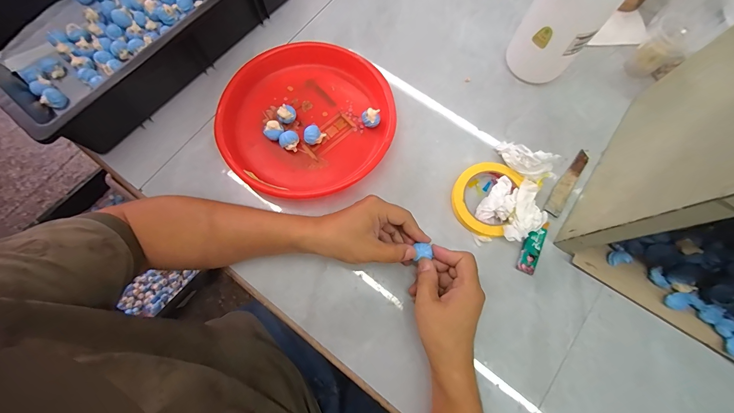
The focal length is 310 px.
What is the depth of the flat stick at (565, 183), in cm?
45.8
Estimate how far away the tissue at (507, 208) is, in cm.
42.9
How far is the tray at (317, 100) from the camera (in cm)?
47.1
